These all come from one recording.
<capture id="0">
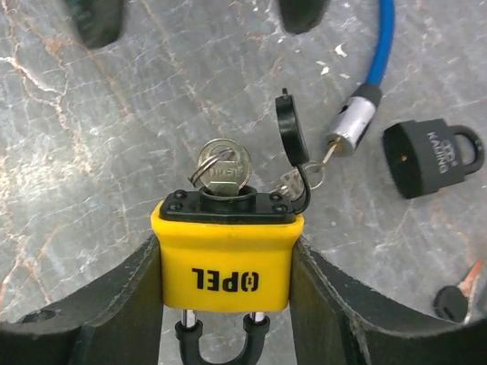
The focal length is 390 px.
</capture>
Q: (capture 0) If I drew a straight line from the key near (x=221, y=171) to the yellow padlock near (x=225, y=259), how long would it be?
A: 2.9 centimeters.
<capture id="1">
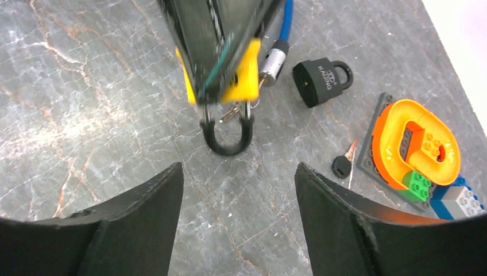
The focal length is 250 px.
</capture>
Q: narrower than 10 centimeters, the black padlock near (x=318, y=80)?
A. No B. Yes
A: B
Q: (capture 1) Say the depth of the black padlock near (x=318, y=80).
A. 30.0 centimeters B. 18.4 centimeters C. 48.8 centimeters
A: A
